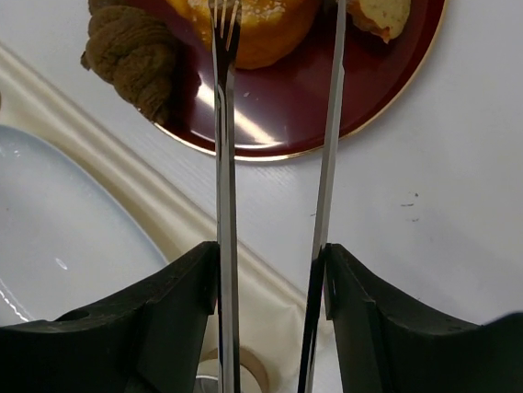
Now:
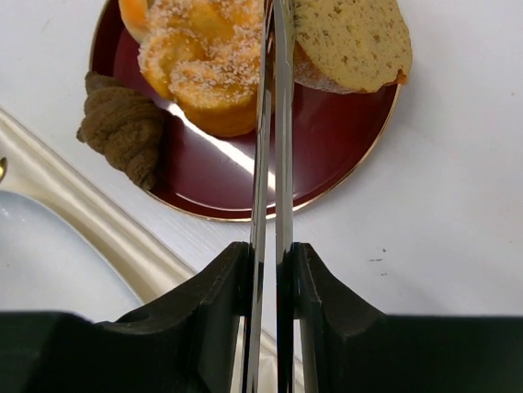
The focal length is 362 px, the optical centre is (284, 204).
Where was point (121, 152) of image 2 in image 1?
[133, 79]
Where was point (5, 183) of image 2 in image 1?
[1, 117]
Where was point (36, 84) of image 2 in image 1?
[29, 6]
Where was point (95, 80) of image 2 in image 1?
out of view
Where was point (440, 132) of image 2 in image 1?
[483, 67]
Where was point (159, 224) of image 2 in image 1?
[172, 165]
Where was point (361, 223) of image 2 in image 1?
[393, 165]
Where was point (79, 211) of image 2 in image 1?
[84, 149]
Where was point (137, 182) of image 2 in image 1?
[149, 115]
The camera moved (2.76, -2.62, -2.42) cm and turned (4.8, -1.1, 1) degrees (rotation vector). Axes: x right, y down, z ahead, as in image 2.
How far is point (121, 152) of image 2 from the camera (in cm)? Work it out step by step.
Same point in image 1: (133, 79)
Lens distortion: small
With the camera's turn undone = (133, 79) rotated by (-4.8, 1.1, -1) degrees = (143, 115)
Parallax in y = 115 − 152 = -37 px
Pixels from centre = 115 − 204 = -89 px
Depth = (focal length × move down − pixels from centre × move ahead) ÷ parallax = (362 × (-2.62) − (-89) × (-2.42)) ÷ (-37) = (-948.44 − 215.38) ÷ (-37) = -1163.82 ÷ (-37) = 31.5 cm
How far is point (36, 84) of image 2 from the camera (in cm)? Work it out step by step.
Same point in image 1: (29, 6)
Lens distortion: small
With the camera's turn undone = (29, 6) rotated by (-4.8, 1.1, -1) degrees = (46, 50)
Parallax in y = 50 − 84 = -34 px
Pixels from centre = 50 − 204 = -154 px
Depth = (focal length × move down − pixels from centre × move ahead) ÷ parallax = (362 × (-2.62) − (-154) × (-2.42)) ÷ (-34) = (-948.44 − 372.68) ÷ (-34) = -1321.12 ÷ (-34) = 38.9 cm
